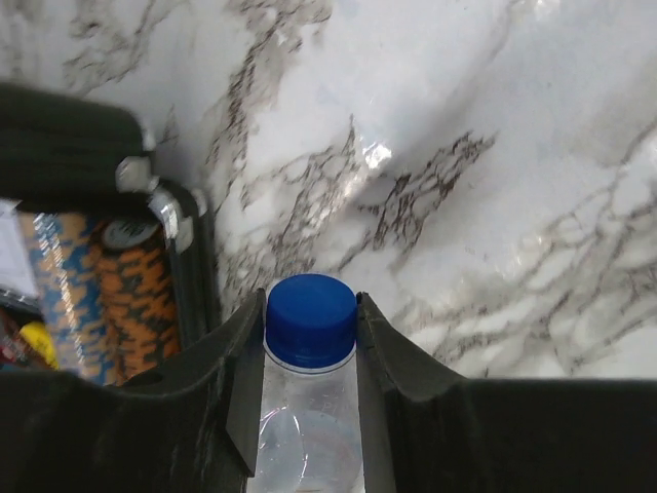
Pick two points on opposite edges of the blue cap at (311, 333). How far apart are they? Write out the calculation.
Real size ≈ 3.2 cm
Edge pixels: (311, 274), (311, 368)
Size in pixels = 368 − 274 = 94 px
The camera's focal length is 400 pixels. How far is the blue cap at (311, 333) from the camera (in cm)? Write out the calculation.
Depth = focal length × real size / size in pixels = 400 × 3.2 / 94 = 13.6 cm
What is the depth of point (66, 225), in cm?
19.3
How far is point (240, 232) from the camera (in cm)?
21.2
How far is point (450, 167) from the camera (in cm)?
16.6
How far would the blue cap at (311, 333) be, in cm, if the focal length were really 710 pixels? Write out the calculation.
Depth = focal length × real size / size in pixels = 710 × 3.2 / 94 = 24.2 cm
